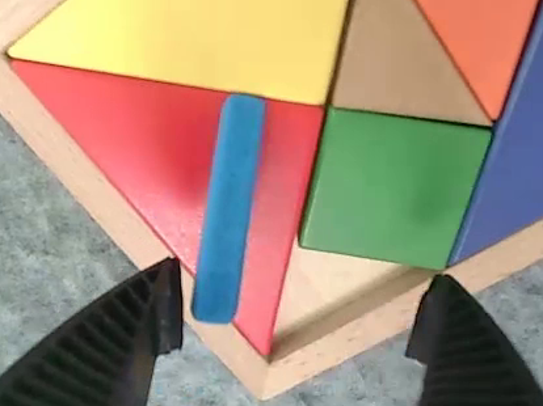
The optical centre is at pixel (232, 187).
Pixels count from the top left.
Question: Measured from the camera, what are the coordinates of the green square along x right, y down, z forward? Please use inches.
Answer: (1.6, -0.1, 5.8)

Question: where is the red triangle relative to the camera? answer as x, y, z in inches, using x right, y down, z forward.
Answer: (-0.8, -0.5, 5.8)

